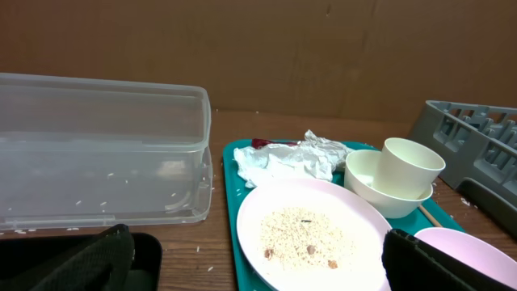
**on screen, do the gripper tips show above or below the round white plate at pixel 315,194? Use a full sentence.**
The gripper tips appear below the round white plate at pixel 315,194 in the photo.

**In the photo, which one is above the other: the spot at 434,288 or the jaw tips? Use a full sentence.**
In the photo, the jaw tips are above the spot at 434,288.

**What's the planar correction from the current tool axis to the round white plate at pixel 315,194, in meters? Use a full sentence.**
Aligning the claw with the round white plate at pixel 315,194 in the gripper's own frame takes 0.077m to the right and 0.146m down.

